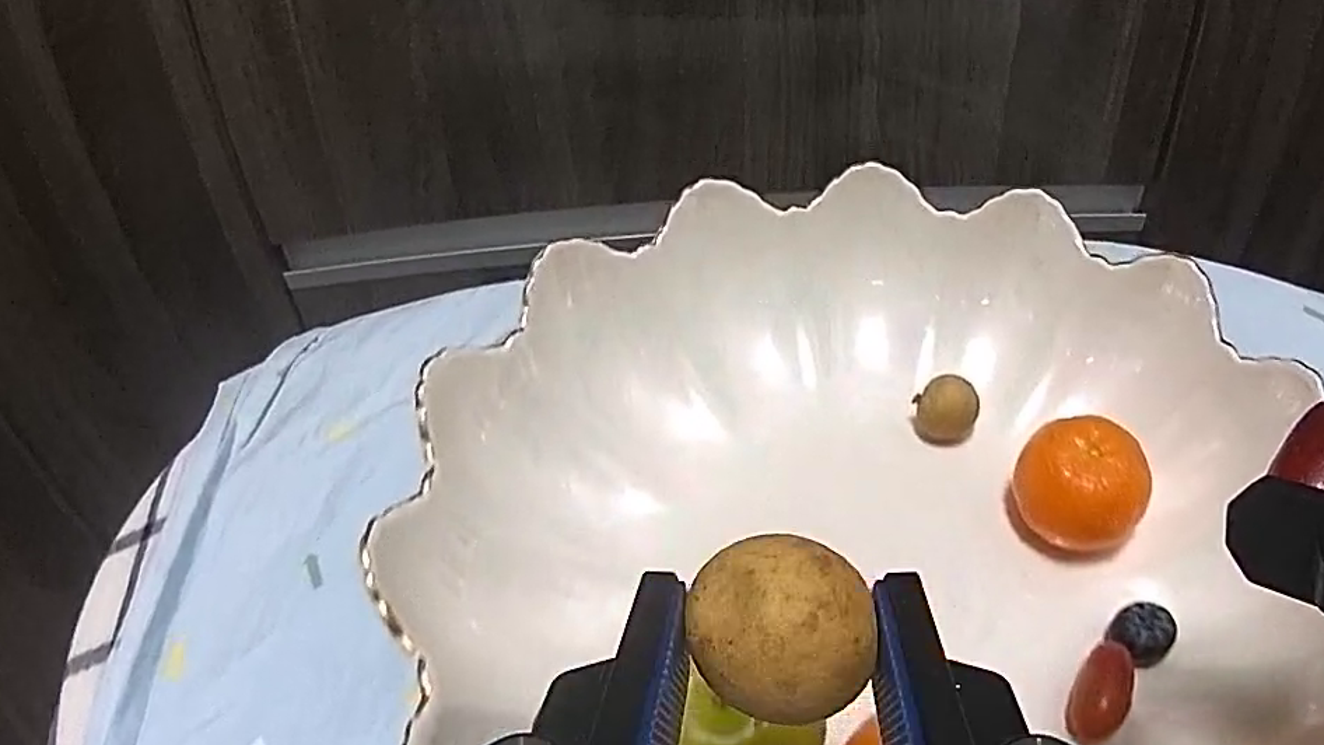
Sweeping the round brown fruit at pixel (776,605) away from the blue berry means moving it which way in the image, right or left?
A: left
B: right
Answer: A
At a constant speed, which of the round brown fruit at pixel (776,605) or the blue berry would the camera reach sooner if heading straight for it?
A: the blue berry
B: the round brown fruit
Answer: B
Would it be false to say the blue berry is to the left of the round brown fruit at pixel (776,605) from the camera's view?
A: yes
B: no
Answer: A
